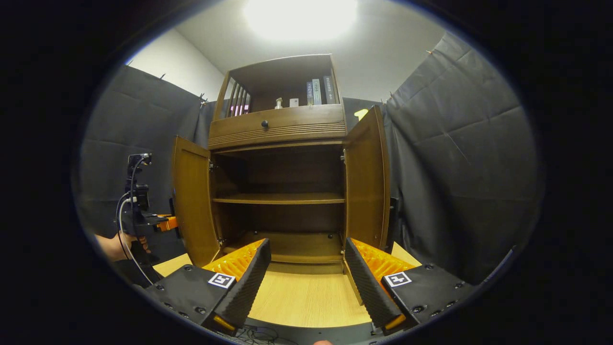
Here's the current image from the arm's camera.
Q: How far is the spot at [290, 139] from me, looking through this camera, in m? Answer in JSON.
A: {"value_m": 0.523}
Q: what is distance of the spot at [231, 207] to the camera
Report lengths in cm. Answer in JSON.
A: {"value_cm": 72.3}
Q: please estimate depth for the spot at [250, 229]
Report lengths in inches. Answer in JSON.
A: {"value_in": 36.5}
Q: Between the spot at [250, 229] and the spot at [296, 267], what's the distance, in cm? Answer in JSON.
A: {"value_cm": 47.6}
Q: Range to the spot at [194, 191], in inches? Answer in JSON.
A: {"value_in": 18.1}
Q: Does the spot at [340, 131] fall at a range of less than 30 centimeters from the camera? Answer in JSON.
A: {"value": false}
